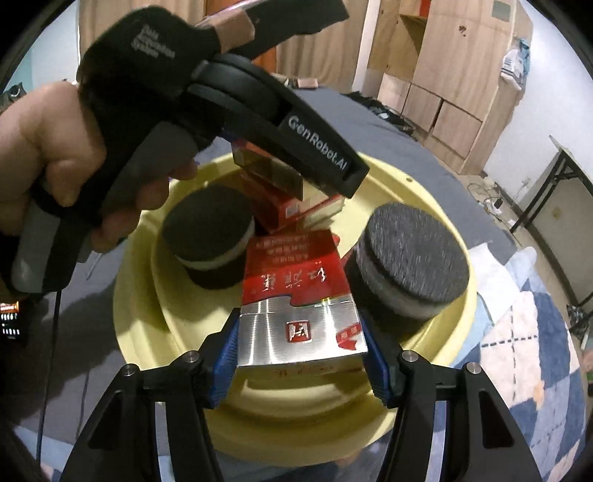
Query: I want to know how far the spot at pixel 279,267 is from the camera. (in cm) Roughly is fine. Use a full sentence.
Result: The spot at pixel 279,267 is at a depth of 12 cm.
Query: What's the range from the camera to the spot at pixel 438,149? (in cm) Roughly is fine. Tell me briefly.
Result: The depth of the spot at pixel 438,149 is 128 cm.
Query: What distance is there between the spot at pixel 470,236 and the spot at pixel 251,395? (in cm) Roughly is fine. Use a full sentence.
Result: The spot at pixel 251,395 lies at a distance from the spot at pixel 470,236 of about 24 cm.
